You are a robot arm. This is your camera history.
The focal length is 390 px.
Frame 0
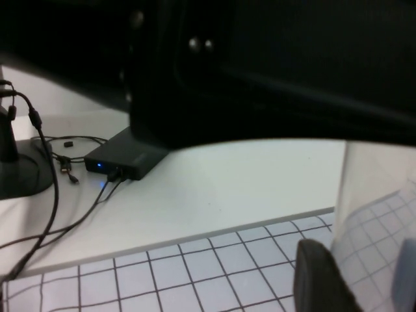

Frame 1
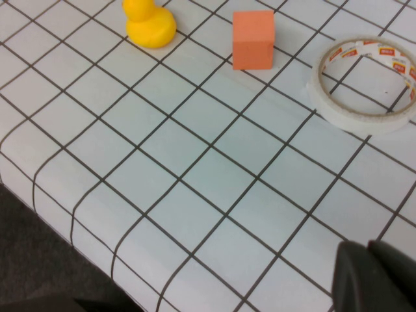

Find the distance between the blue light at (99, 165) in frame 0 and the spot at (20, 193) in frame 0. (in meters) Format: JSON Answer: {"value_m": 0.128}
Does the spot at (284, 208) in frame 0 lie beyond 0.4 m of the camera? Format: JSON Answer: {"value": true}
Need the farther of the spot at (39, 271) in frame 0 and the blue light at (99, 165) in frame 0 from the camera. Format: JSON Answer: {"value": "blue light at (99, 165) in frame 0"}
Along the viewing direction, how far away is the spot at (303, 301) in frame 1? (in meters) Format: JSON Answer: {"value_m": 0.268}
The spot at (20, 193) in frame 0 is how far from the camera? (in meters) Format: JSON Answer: {"value_m": 0.606}
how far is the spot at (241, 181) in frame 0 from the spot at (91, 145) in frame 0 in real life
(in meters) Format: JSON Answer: {"value_m": 0.318}
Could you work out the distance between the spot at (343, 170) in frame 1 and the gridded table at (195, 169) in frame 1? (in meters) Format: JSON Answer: {"value_m": 0.117}
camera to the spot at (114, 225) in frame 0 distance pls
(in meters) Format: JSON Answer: {"value_m": 0.538}
